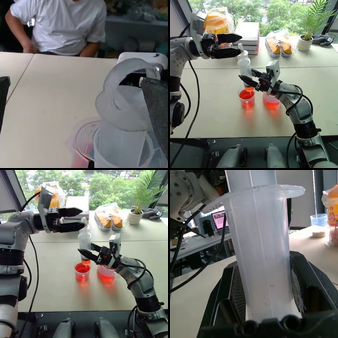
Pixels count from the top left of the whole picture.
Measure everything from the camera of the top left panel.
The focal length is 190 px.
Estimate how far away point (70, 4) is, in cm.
93.2
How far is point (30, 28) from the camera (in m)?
1.045
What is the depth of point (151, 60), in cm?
15.9
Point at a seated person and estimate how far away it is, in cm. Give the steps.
Position in the image: (64, 17)
Edges: (11, 5), (105, 5)
Apparent span = 105 - 11 = 94 px
True span: about 48.3 cm
Distance = focal length * true span / apparent span = 190 * 48.3 / 94 = 97.6 cm
